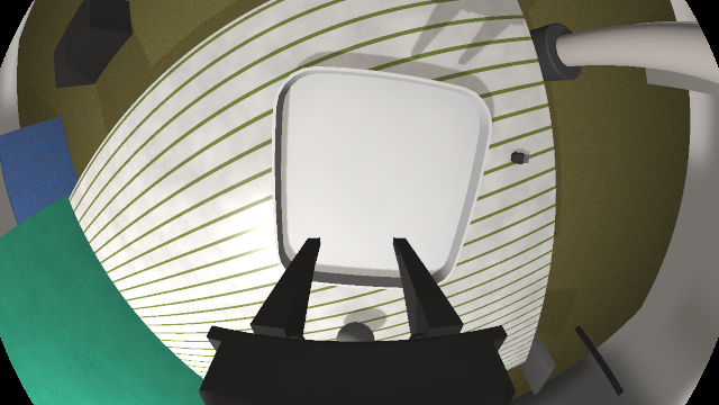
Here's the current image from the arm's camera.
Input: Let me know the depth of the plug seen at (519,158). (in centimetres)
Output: 27.6 cm
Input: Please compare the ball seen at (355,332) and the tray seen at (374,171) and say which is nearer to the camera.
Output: The tray
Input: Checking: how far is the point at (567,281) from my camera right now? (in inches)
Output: 53.7 in
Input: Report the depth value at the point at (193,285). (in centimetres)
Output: 37.2 cm
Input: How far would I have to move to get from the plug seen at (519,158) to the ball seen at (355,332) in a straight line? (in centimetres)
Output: 36.4 cm
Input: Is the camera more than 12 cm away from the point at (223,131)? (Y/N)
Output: Y
